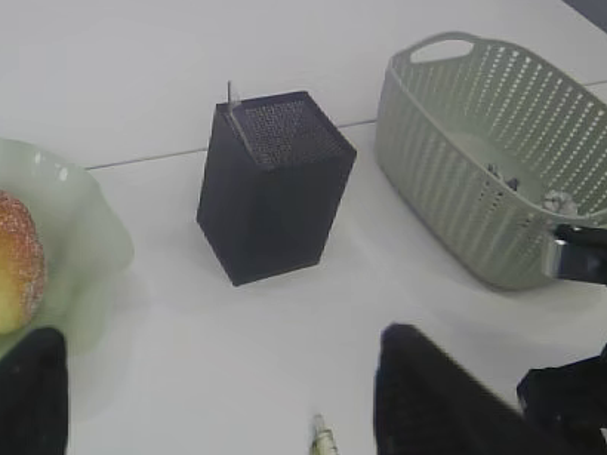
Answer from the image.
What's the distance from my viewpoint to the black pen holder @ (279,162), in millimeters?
447 mm
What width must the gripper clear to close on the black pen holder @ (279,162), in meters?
0.094 m
